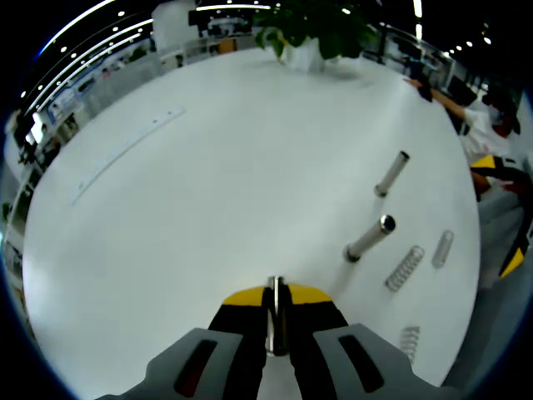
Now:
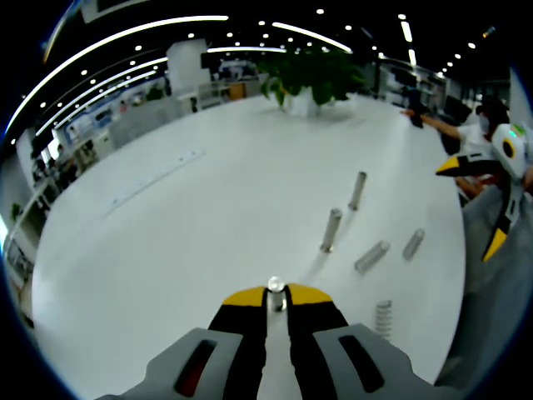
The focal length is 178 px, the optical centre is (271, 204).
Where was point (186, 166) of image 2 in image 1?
[161, 129]
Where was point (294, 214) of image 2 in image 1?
[307, 199]
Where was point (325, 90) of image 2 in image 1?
[334, 44]
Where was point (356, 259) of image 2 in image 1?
[386, 269]
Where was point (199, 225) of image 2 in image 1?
[173, 216]
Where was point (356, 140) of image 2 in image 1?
[370, 103]
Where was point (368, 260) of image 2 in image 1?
[400, 271]
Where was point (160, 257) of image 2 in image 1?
[128, 267]
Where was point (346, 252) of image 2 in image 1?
[376, 260]
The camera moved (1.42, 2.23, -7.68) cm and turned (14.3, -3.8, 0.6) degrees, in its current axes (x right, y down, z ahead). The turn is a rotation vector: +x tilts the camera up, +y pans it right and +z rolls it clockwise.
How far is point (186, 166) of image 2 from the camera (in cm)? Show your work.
Match in image 1: (161, 129)
Lens distortion: too large to triangulate
Estimated depth: about 35.9 cm
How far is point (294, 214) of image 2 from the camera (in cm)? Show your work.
Match in image 1: (307, 199)
Lens distortion: small
With the camera's turn undone = (307, 199) rotated by (-14.3, 3.8, -0.6) degrees = (321, 244)
Parallax in y = 244 - 214 = 30 px
Pixels from centre = 244 - 204 = 40 px
Depth = (focal length * move down - pixels from centre * move ahead) / parallax = (178 * 2.23 - 40 * (-7.68)) / 30 = (396.94 - (-307.2)) / 30 = 704.14 / 30 = 23.5 cm
